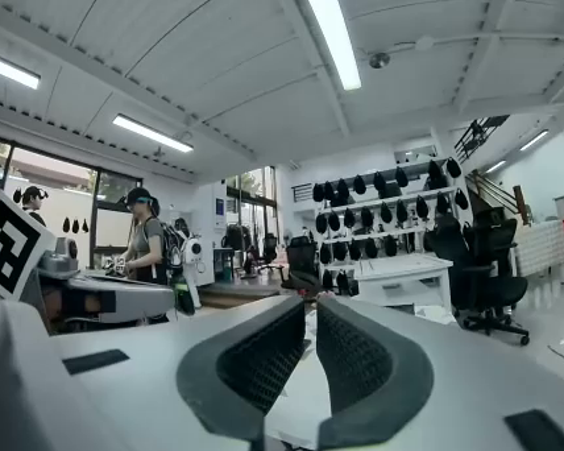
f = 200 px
How far is the point at x=136, y=154 located from the point at x=427, y=111, in meters? Digits only. Answer: 5.32
How far is the point at x=477, y=114 located from the point at x=452, y=78, in meters? Digits only. Answer: 0.85
How far is the point at x=377, y=274 located from the point at x=179, y=69, in meters? Digits only. Answer: 2.57
Depth to the point at x=377, y=274, please. [meters] Digits only. Answer: 1.07
What's the depth to the point at x=477, y=114, in meters? Digits only. Answer: 1.88
Let me know the depth of the point at x=427, y=111. [meters] Digits only. Answer: 2.29
Depth reading at the point at x=179, y=69, in meters? Digits only. Answer: 1.63
